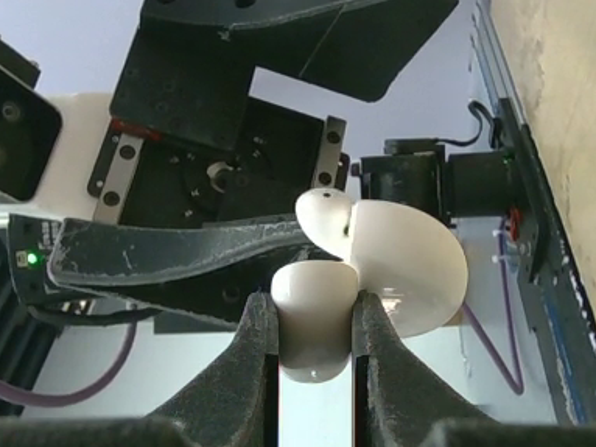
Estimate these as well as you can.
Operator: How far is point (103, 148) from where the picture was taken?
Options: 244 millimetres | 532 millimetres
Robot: 244 millimetres
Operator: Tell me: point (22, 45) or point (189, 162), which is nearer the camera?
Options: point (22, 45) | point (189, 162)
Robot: point (189, 162)
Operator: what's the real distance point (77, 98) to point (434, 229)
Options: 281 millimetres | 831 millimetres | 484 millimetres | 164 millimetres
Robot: 164 millimetres
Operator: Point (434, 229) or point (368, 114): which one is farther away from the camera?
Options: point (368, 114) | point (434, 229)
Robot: point (368, 114)
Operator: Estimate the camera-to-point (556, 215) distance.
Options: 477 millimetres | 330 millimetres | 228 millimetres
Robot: 477 millimetres
